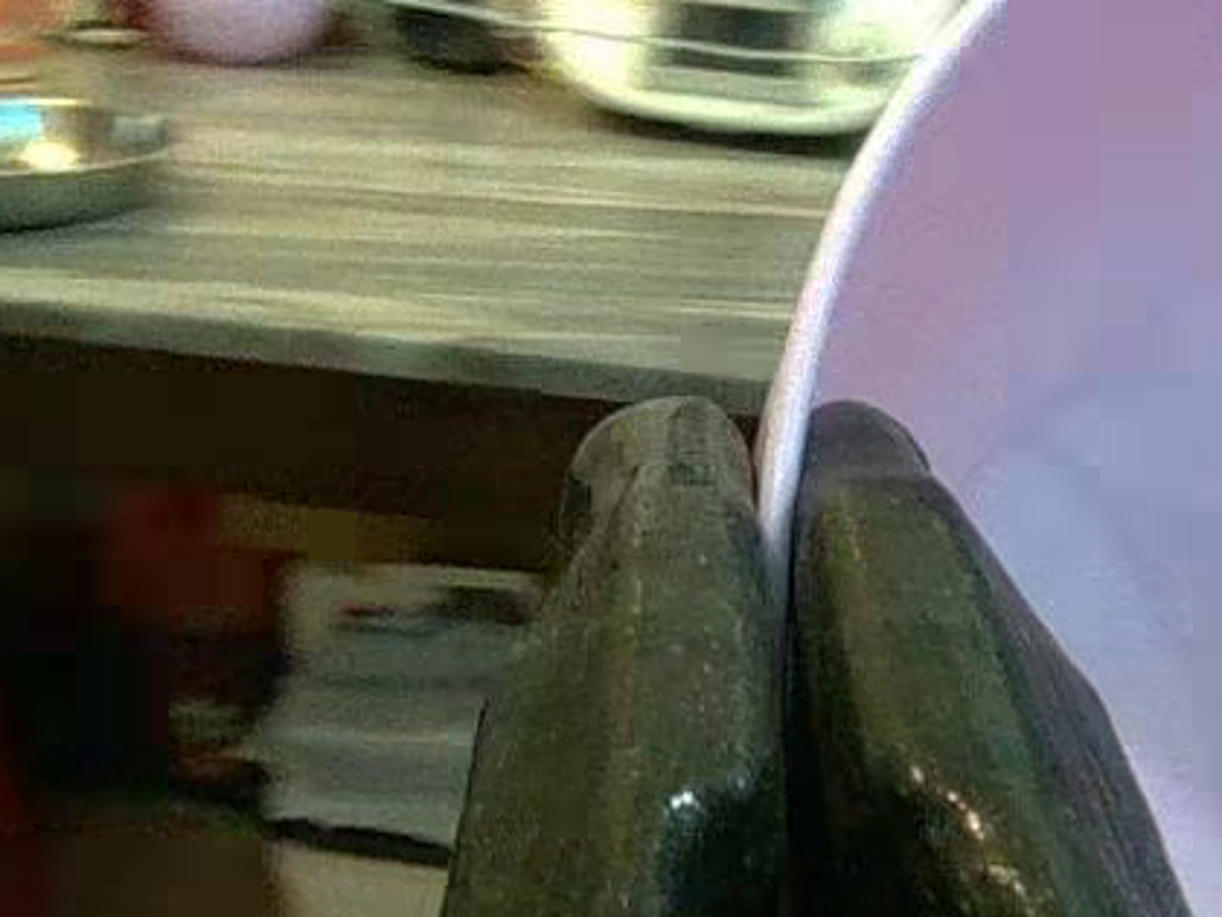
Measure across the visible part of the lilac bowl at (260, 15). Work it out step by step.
Physical size ≈ 13.3 cm
Edges: (147, 9), (327, 19)
Apparent size = √((327 − 147)² + (19 − 9)²) = 180 px
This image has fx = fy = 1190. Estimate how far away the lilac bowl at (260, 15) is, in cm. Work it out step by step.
Depth = focal length × physical size / apparent size = 1190 × 13.3 / 180 = 87.9 cm
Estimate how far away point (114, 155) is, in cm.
58.6
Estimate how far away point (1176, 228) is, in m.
0.12
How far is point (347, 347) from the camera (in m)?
0.44
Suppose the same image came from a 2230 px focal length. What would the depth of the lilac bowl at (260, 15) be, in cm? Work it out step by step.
Depth = focal length × physical size / apparent size = 2230 × 13.3 / 180 = 164.8 cm
